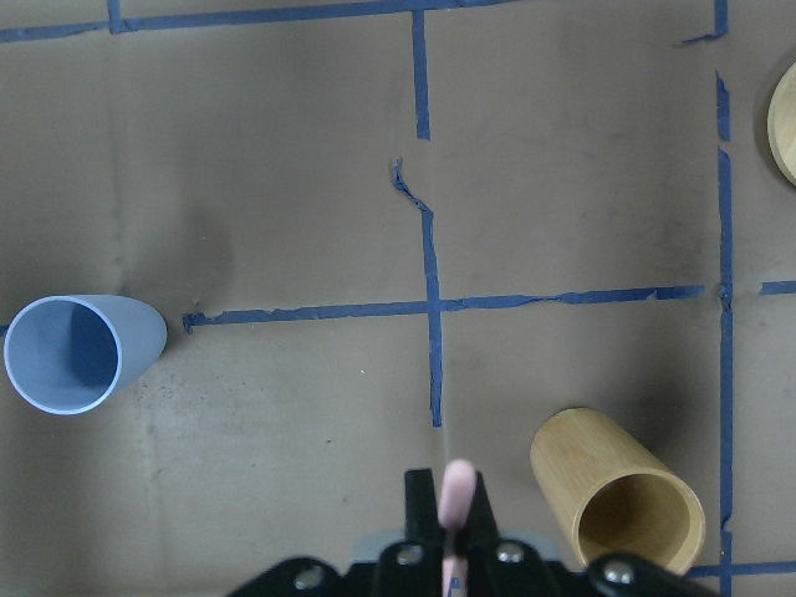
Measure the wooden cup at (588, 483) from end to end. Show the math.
True size: about 14.0 cm
Opposite edges: (535, 437), (687, 570)
Size in pixels = sqrt((687 - 535)^2 + (570 - 437)^2) = 202 px
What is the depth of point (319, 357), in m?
0.476
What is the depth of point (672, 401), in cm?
47.2
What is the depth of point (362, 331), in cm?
47.3
